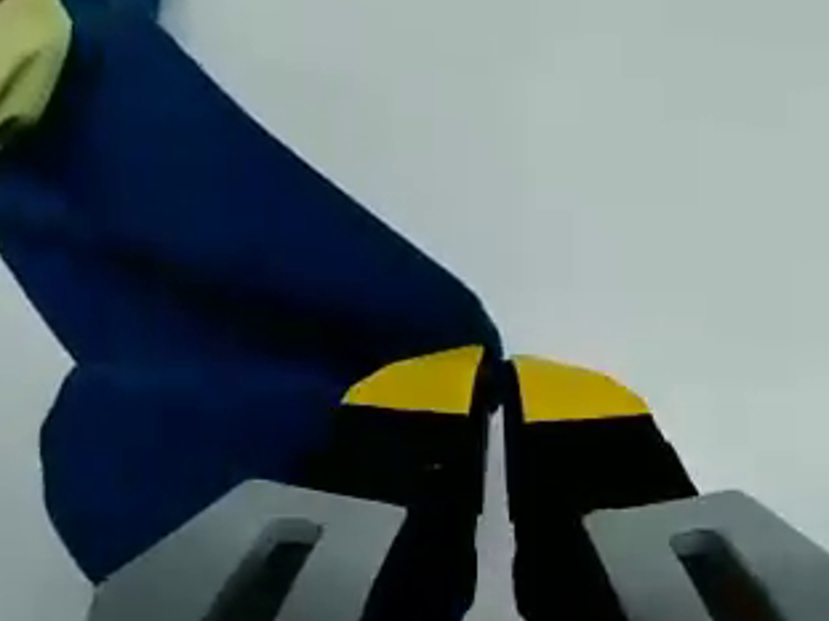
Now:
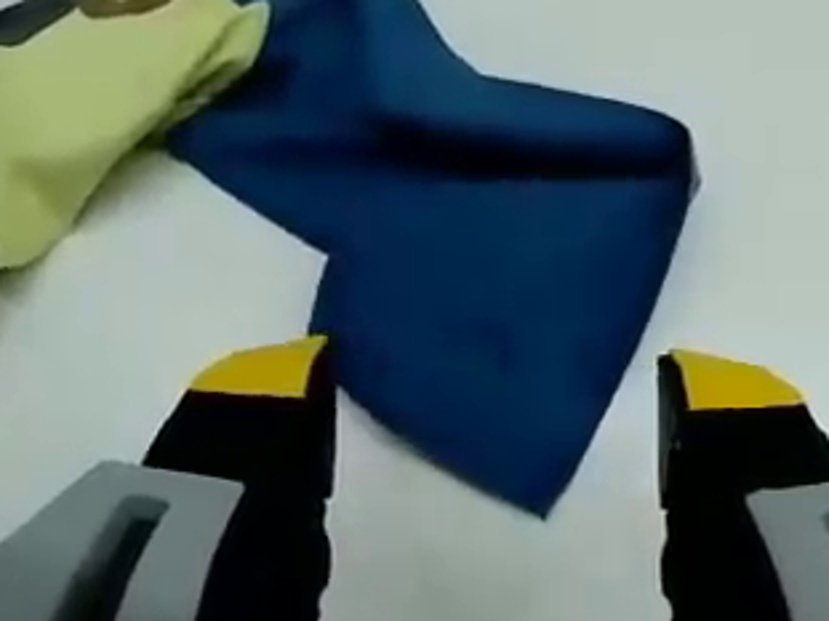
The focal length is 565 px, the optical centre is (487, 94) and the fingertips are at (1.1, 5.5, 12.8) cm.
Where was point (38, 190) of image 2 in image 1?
out of view
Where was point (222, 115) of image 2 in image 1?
[13, 167]
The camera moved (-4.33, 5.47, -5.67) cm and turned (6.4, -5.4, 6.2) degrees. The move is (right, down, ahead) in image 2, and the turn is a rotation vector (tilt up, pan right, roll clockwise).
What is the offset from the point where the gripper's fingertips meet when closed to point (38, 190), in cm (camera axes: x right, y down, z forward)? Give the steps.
Same point in image 1: out of view, so can't triangulate
Depth ≈ 17.0 cm
Right of the camera ≈ -17.9 cm
Down from the camera ≈ 3.8 cm
From the fingertips = (right, down, depth) - fingertips = (-17.9, 3.8, 17.0) - (1.1, 5.5, 12.8) = (-19.0, -1.7, 4.2) cm
If I closed now, would that point be between the fingertips? no
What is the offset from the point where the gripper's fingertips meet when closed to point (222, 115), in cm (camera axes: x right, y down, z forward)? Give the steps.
Same point in image 1: (13, 167)
Lens distortion: too large to triangulate
Depth ≈ 21.6 cm
Right of the camera ≈ -11.0 cm
Down from the camera ≈ 0.9 cm
From the fingertips = (right, down, depth) - fingertips = (-11.0, 0.9, 21.6) - (1.1, 5.5, 12.8) = (-12.1, -4.6, 8.8) cm
If I closed now, would that point be between the fingertips? no
